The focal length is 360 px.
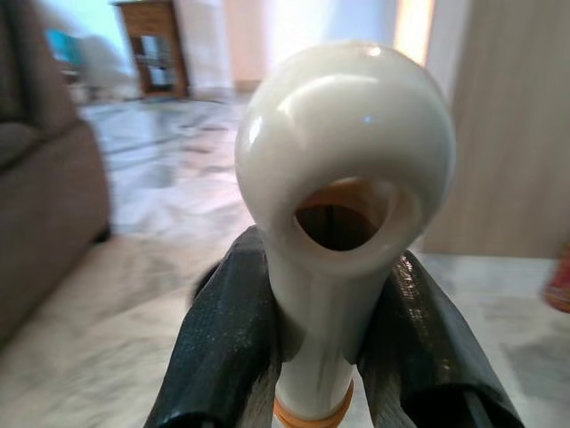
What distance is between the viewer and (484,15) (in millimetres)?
823

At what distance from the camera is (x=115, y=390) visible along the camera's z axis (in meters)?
0.862

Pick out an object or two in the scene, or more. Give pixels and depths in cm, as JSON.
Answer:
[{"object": "broom handle", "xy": [343, 214], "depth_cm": 6.6}]

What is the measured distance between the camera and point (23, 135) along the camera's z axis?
3.037ft

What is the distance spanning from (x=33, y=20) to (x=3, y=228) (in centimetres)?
54.6

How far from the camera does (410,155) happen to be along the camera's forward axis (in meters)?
0.064

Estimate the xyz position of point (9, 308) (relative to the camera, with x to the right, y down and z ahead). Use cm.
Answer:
(-69.9, 24.0, 90.1)

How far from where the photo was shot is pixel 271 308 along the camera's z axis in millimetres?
64

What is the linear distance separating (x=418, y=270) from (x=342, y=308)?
0.022m

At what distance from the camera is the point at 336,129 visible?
62mm

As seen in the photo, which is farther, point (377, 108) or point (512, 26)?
point (512, 26)

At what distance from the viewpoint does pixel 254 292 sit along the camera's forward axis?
65mm

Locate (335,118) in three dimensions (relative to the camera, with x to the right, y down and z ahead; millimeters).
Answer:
(8, -16, 62)

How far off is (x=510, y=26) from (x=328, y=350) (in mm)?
1011

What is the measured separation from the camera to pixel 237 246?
0.082 meters

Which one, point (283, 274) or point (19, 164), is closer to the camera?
point (283, 274)

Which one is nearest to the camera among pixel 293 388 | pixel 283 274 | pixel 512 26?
pixel 283 274
